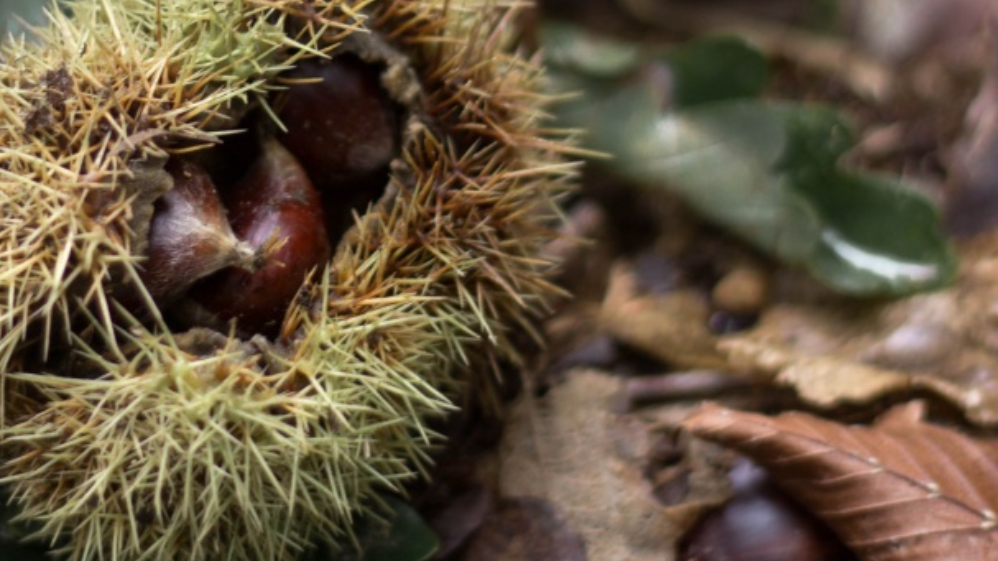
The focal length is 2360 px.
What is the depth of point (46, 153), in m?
0.23
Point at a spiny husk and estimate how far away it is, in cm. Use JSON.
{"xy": [99, 180], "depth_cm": 23.1}
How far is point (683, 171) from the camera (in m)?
0.29
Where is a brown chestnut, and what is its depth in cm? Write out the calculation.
Pixel: (268, 242)
Opposite edges: (245, 333), (291, 155)
Size in the image = sqrt((291 - 245)^2 + (333 - 155)^2) = 184 px
Real size ≈ 1.9 cm
Distance = focal length * real size / size in the image = 2360 * 1.9 / 184 = 24.4 cm
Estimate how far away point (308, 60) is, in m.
0.25
